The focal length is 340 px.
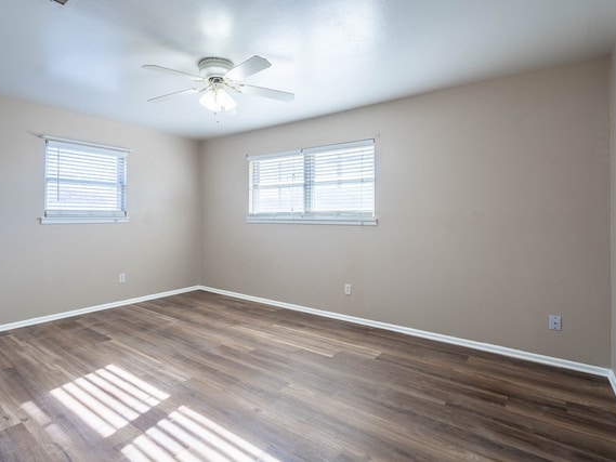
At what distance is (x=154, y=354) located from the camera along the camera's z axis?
2.89 metres

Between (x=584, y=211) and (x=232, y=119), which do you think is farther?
(x=232, y=119)

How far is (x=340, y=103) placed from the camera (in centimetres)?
367

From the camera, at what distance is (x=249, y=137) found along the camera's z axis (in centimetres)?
484

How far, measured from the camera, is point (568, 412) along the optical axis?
7.01 ft

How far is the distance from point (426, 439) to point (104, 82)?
3.71 metres

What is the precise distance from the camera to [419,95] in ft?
11.2

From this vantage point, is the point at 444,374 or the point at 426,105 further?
the point at 426,105

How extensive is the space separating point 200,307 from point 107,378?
1.97m

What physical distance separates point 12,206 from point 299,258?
10.5 ft

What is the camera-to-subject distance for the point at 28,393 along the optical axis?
218 centimetres

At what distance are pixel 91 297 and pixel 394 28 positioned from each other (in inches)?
173

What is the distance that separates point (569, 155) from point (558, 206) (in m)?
0.40

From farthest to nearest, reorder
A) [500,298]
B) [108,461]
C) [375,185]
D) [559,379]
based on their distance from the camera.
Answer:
1. [375,185]
2. [500,298]
3. [559,379]
4. [108,461]

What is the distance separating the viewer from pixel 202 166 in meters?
5.42

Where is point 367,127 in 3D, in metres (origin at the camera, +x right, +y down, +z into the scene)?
(0.65, -1.15, 3.77)

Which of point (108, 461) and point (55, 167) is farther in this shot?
point (55, 167)

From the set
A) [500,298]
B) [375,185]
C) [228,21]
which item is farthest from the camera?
[375,185]

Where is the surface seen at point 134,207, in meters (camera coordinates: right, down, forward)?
(-2.41, -0.33, 4.60)

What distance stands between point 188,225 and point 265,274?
161cm

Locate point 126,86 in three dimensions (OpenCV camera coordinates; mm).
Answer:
(-1712, -1362, 3112)

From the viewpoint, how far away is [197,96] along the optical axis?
11.2ft

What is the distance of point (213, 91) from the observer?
8.96 feet
